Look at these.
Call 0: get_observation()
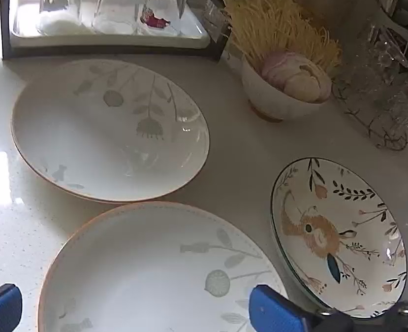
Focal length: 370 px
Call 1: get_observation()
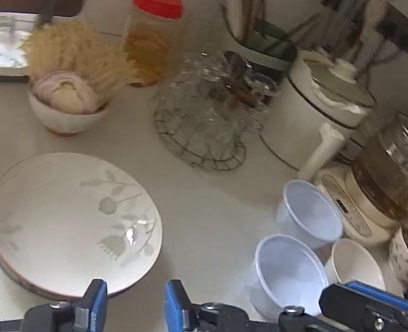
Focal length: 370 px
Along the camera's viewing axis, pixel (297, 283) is 483 millimetres out.
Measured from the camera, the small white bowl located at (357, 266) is 545 millimetres away.
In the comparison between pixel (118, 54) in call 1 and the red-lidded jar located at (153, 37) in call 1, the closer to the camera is pixel (118, 54) in call 1.
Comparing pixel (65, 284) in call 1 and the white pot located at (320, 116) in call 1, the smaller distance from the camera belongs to pixel (65, 284) in call 1.
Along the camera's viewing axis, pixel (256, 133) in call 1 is 735 millimetres out.
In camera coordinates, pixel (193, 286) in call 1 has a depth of 413 millimetres.
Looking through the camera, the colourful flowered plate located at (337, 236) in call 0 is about 371 millimetres away.
